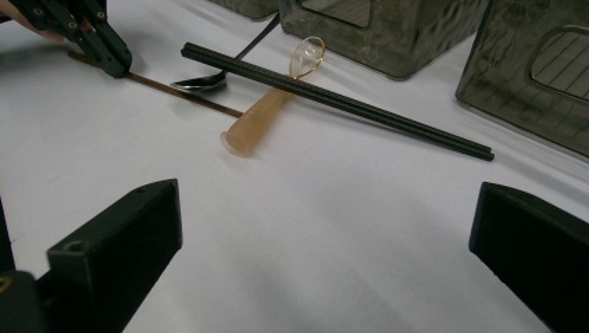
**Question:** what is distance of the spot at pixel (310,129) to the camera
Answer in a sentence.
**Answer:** It's 20.6 cm away.

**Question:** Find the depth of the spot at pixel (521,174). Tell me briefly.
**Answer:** 16.4 cm from the camera.

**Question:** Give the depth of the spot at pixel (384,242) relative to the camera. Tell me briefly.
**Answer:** Maybe 14.7 cm.

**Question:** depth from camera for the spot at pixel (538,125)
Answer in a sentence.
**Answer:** I'd say 17.4 cm.

